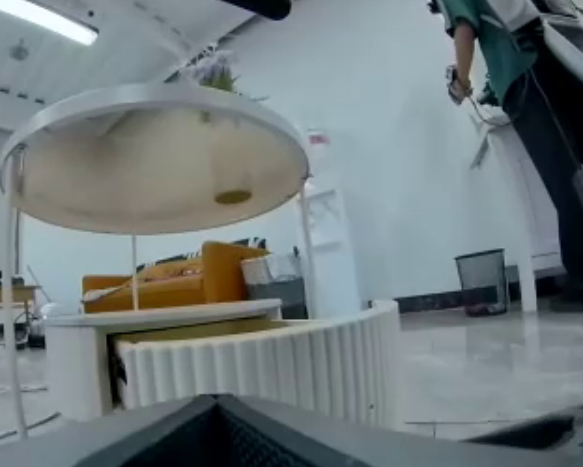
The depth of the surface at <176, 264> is 6.8 feet.
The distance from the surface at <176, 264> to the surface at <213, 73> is 5.7 feet.
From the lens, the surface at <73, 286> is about 8.6 feet away.
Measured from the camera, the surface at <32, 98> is 7.9 feet away.
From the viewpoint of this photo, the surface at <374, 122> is 6.3 feet away.
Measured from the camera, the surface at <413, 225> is 5.7 feet away.
